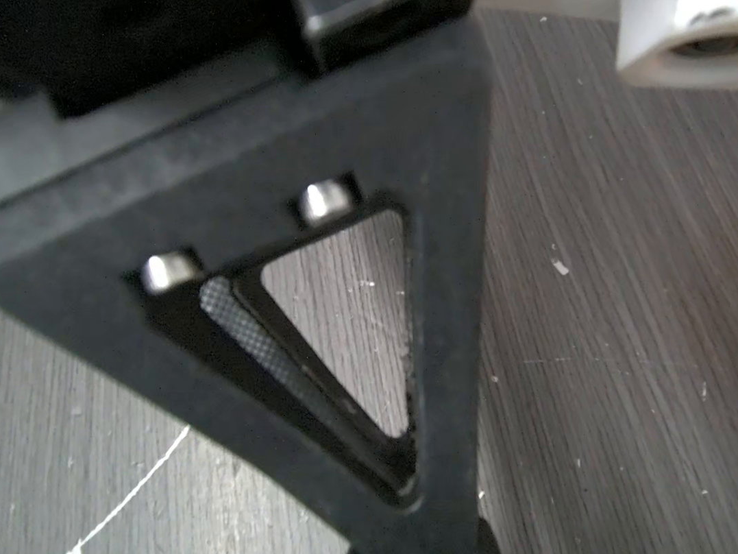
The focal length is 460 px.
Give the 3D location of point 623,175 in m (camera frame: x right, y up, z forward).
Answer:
(0.101, 0.038, 0.171)

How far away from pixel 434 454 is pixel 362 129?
1.81 inches

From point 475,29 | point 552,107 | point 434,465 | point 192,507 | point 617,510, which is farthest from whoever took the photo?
point 552,107

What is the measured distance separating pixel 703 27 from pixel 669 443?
0.407 ft

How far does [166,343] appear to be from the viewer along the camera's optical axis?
0.062 meters

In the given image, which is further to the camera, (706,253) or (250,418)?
(706,253)

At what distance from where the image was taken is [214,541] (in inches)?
6.34

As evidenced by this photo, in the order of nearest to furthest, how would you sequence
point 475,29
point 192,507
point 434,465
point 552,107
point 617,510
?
point 475,29
point 434,465
point 617,510
point 192,507
point 552,107

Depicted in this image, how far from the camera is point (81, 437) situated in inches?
7.26

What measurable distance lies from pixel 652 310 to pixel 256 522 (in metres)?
0.152

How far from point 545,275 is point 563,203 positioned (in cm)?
2.9

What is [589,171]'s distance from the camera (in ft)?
0.574

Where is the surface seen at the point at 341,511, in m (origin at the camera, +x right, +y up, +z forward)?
(-0.004, -0.034, 0.072)

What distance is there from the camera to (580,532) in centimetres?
13.7

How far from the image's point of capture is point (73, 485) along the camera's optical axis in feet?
0.587

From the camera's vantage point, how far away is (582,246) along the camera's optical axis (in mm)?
166

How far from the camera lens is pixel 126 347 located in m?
0.061

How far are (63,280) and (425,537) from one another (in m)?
0.061

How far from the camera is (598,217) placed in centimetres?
16.8

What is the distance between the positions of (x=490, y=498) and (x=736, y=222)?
0.430 feet

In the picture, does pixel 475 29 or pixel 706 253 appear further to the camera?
pixel 706 253

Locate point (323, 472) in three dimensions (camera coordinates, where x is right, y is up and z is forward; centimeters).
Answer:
(-0.6, -2.7, 7.1)

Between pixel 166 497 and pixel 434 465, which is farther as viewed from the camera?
pixel 166 497
